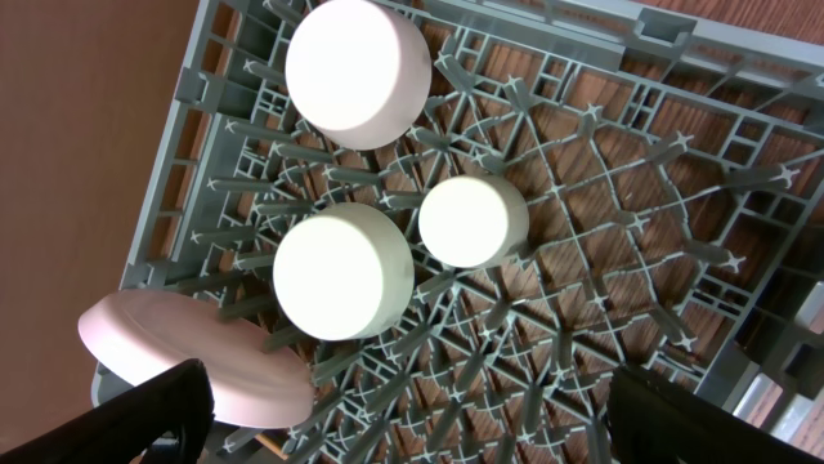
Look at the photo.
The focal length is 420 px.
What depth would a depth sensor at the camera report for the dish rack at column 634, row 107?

32.2 cm

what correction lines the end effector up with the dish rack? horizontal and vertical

Right 17.3 cm / up 2.4 cm

